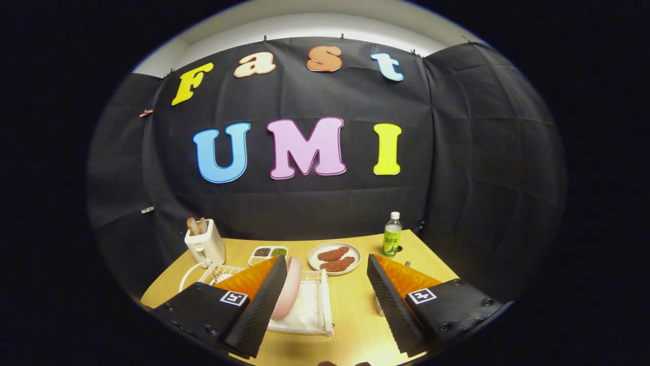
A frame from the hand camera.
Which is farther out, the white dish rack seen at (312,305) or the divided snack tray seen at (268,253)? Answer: divided snack tray
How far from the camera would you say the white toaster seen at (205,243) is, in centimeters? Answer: 44.0
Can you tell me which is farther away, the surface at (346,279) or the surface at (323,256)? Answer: surface at (323,256)
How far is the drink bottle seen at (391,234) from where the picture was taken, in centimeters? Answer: 53.0
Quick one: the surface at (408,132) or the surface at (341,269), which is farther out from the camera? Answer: surface at (408,132)
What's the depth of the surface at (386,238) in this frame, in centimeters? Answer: 54.7
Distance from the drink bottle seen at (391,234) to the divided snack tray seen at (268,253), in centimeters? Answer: 48.4
